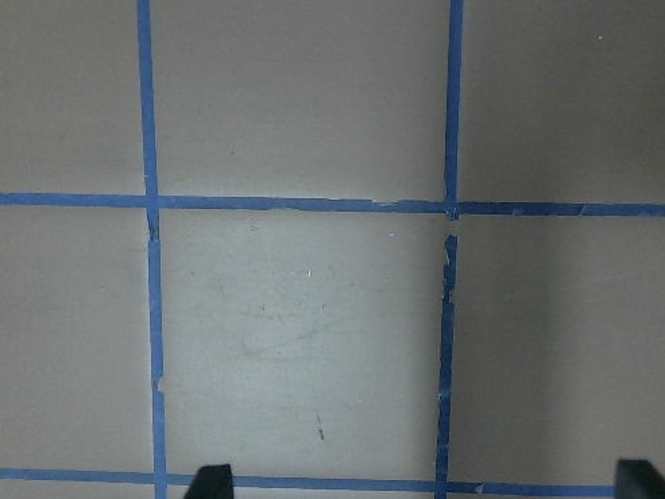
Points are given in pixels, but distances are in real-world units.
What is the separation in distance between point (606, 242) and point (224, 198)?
11.70 inches

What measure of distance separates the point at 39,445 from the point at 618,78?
0.548 m

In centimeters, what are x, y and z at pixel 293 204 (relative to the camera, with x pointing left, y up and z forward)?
(3.0, 3.5, 49.2)

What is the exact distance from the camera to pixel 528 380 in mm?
497

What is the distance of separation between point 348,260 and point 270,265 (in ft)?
0.203

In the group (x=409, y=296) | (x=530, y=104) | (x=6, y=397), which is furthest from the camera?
(x=6, y=397)

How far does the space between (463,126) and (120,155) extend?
264 mm

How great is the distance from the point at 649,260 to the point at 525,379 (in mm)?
134

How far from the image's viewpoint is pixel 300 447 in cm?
52.5

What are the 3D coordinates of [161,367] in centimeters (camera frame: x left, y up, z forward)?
(13.9, -9.6, 52.5)

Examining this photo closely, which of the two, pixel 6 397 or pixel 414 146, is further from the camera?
pixel 6 397

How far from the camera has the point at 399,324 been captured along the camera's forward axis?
1.640 feet

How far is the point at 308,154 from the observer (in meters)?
0.486

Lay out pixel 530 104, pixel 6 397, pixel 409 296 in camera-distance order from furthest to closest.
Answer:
1. pixel 6 397
2. pixel 409 296
3. pixel 530 104

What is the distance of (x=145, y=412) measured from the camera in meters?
0.532

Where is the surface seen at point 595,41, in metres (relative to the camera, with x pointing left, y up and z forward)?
(-0.193, 0.154, 0.452)

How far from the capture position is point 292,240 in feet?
1.632

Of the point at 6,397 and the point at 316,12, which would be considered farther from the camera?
the point at 6,397

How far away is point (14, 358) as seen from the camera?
0.534 meters

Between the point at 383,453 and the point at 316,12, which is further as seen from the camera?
the point at 383,453

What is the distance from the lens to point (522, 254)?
48.1 cm

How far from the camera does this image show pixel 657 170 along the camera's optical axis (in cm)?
46.2

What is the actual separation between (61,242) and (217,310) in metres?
0.134
